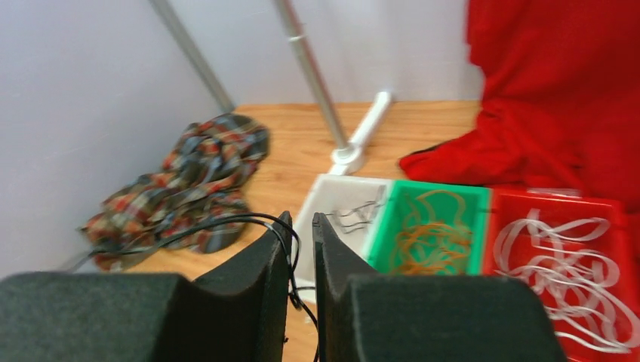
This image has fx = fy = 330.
Q: Estimate how far from the lens point 589,331 is.
A: approximately 288 mm
Q: Is there a green bin in view? Reply YES or NO.
A: YES
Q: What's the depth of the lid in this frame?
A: not in view
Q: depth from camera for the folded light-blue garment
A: folded light-blue garment not visible
Q: How far off is the red bin from whoever took this picture?
A: approximately 353 mm
